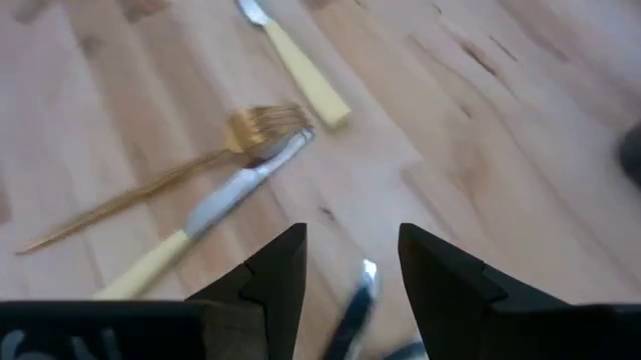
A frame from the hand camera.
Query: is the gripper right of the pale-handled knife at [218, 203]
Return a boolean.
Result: True
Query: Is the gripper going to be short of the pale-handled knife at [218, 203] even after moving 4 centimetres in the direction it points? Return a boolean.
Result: True
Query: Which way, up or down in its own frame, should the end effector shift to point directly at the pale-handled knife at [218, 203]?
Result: Down.
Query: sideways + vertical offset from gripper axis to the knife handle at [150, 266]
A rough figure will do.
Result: Left: 12 centimetres, down: 7 centimetres.
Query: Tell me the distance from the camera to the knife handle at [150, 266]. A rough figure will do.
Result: About 21 centimetres.
